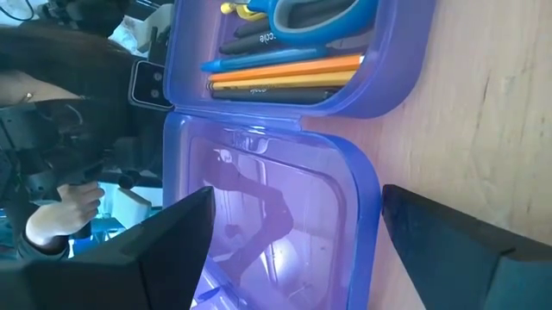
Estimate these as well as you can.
In the tool frame, the yellow pencil at column 336, row 78 is offset from the fingertips by 1.6cm right, 4.4cm up and 2.9cm forward.
Measured sideways from the fingers, the position of the lid at column 291, row 177 is 0.2cm left.
The fingertips would draw level with the lid at column 291, row 177 after a forward move of 4.4cm.
